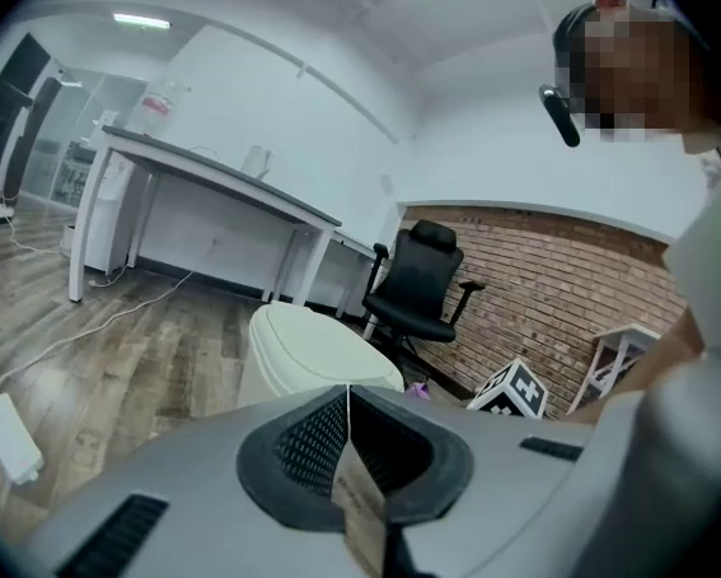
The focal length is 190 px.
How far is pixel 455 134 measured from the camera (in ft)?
5.131

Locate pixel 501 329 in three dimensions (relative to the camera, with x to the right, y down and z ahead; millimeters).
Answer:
(936, 260, 1127)

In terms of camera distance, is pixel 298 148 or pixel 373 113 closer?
pixel 298 148

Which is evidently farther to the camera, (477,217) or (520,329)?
(477,217)

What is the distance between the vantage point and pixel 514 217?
1209 mm

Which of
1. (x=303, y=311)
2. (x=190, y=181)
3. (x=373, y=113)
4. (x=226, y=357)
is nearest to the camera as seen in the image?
(x=303, y=311)

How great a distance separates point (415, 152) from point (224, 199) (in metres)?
2.030

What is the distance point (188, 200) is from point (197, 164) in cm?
76.0

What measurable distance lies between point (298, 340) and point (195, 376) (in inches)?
22.43

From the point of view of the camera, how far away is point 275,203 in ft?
2.517

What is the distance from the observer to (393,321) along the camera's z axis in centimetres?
91.2

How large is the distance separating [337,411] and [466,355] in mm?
1442

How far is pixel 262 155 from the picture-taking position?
850 millimetres

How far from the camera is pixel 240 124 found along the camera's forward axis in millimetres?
1023

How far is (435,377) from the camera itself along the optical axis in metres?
1.344

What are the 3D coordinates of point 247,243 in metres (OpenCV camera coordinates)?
(-0.885, -0.361, 1.358)

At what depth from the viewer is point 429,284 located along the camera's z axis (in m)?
1.316

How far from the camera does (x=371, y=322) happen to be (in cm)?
164.4

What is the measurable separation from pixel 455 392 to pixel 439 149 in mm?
2217

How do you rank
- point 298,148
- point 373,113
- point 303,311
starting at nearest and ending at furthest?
point 303,311 < point 298,148 < point 373,113

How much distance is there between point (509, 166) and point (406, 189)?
102.3cm

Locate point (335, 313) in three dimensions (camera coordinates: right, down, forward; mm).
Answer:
(-272, 267, 2050)

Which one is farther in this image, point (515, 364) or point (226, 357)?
point (226, 357)
